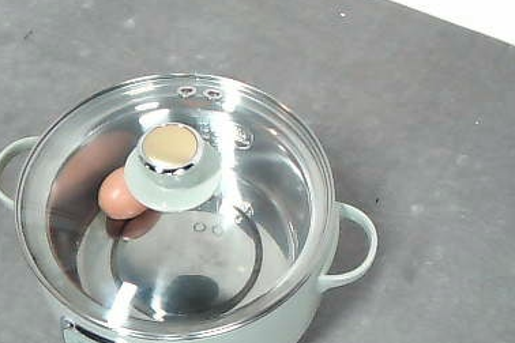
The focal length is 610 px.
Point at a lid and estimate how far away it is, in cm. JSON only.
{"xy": [198, 279], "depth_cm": 55.6}
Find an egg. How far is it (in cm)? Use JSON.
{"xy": [119, 203], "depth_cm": 52.4}
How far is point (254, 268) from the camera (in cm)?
55.5
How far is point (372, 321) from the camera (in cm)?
56.3
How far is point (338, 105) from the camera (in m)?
0.689
